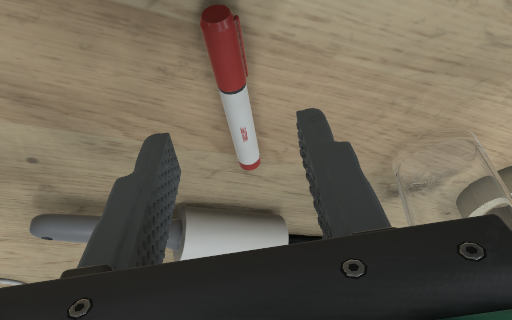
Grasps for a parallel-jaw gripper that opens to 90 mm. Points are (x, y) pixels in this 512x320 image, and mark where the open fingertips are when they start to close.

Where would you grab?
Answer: [[206, 103], [266, 93]]

